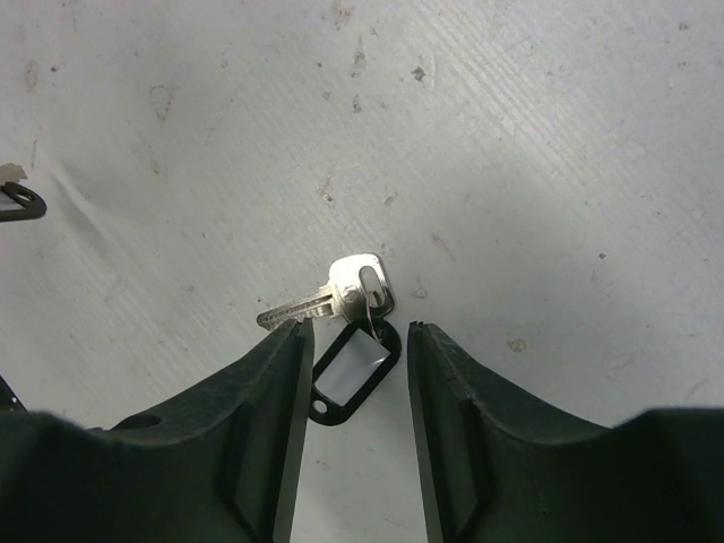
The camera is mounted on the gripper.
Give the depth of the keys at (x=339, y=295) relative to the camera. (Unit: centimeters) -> About 17.5 cm from the camera.
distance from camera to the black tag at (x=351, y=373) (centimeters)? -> It's roughly 18.0 cm from the lens.
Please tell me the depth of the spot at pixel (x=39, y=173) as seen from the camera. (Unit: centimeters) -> I'd estimate 20.0 cm.
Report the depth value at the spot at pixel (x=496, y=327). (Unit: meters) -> The camera is 0.164 m from the spot at pixel (x=496, y=327).
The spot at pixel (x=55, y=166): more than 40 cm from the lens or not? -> No
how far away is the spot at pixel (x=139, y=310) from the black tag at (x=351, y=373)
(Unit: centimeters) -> Close to 9.0 cm.
